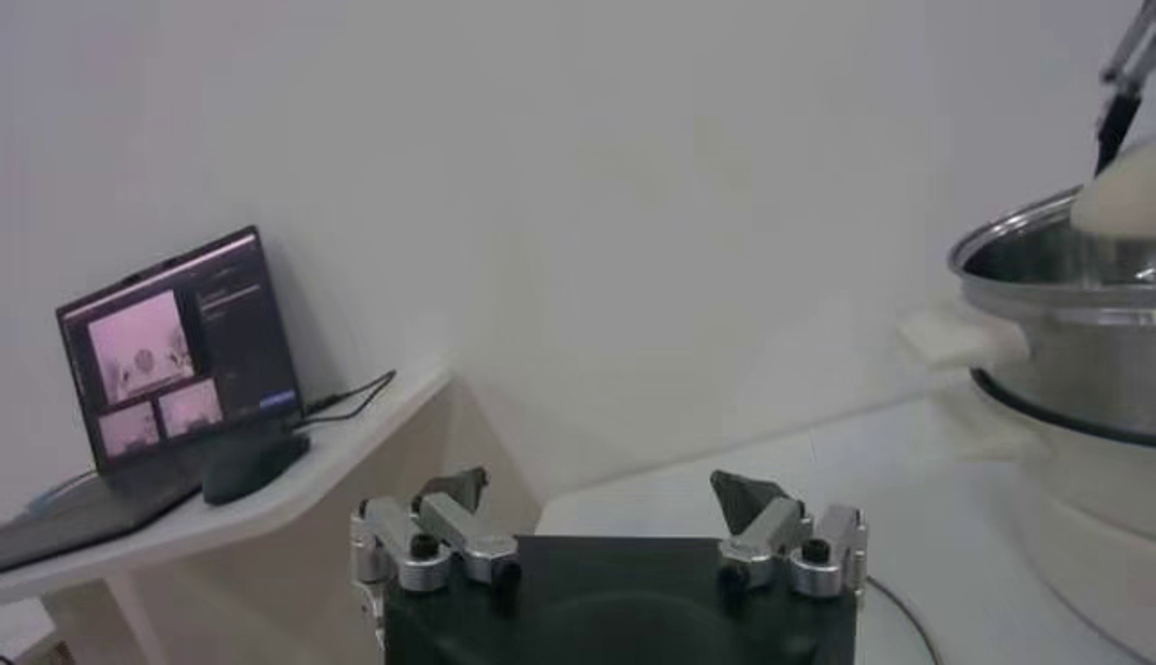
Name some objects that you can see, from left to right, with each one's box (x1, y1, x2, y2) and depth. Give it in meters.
1. black laptop: [0, 228, 302, 571]; 0.791 m
2. black computer mouse: [202, 434, 311, 506]; 0.508 m
3. white steamer pot: [900, 302, 1156, 661]; 0.314 m
4. silver metal pot: [950, 190, 1156, 445]; 0.266 m

